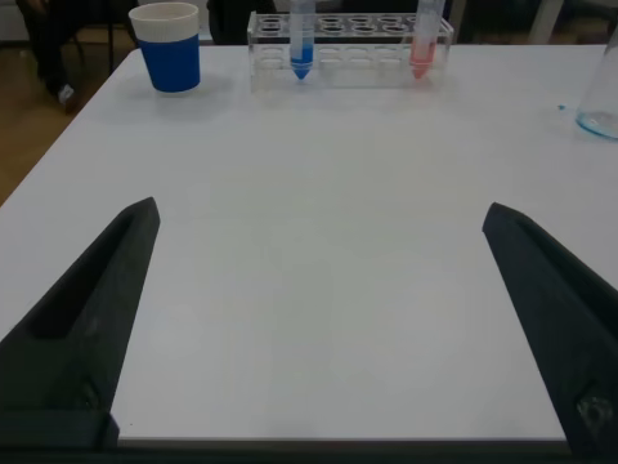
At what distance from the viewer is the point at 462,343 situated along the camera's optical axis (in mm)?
258

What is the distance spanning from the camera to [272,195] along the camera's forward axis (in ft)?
1.184

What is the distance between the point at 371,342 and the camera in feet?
0.841

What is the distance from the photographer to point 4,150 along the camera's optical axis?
67.33 inches

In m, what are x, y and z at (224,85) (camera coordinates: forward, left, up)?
(0.521, 0.108, 0.186)

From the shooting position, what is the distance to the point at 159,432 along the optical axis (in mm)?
211

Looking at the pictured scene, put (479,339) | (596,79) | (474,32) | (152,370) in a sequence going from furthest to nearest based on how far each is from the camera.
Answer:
(474,32) → (596,79) → (479,339) → (152,370)

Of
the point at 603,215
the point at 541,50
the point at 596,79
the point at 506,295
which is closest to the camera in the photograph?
the point at 506,295

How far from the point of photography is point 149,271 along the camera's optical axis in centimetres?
29.0

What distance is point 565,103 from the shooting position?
1.664ft

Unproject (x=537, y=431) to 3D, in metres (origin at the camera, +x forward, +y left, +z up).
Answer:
(0.220, -0.118, -0.103)

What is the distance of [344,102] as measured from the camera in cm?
49.5

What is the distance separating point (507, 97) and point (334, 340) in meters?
0.413

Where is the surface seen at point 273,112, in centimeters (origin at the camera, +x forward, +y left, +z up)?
(47.2, 4.1, 13.6)

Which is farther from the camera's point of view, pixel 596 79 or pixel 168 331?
pixel 596 79

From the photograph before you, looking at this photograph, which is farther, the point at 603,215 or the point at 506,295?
the point at 603,215

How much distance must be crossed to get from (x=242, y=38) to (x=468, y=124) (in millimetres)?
901

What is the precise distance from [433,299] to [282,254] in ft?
0.359

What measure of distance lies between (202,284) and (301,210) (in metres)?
0.106

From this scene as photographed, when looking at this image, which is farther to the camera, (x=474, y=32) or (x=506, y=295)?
(x=474, y=32)

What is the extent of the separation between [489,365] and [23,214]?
365 millimetres

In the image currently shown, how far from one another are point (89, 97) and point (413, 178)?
7.259 ft

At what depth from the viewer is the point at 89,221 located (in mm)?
328
